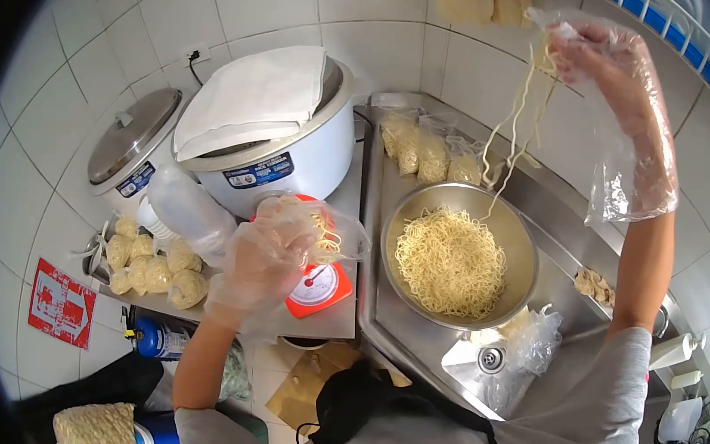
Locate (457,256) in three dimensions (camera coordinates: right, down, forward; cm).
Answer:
(24.0, 8.1, 58.3)

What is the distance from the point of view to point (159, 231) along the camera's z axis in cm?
56.0

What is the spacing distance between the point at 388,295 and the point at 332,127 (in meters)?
0.41

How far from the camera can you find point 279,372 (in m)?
1.23

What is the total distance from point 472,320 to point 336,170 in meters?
0.47

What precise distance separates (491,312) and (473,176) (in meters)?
0.36

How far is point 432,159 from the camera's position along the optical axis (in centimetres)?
70.9

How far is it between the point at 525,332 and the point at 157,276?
1.11m

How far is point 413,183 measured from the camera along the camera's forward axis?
779mm

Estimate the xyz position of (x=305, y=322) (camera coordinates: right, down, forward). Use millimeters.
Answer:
(-133, 260, 650)

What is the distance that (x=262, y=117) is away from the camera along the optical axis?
404 millimetres

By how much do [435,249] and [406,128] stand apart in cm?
38.9

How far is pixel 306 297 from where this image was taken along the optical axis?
50.9 cm

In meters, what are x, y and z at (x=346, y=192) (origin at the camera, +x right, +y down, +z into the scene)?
(-0.024, -0.086, 0.763)

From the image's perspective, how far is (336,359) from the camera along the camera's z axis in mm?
1248

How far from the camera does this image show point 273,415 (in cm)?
107.0

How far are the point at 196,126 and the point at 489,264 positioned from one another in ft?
2.33

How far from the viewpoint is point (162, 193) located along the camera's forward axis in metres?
0.32
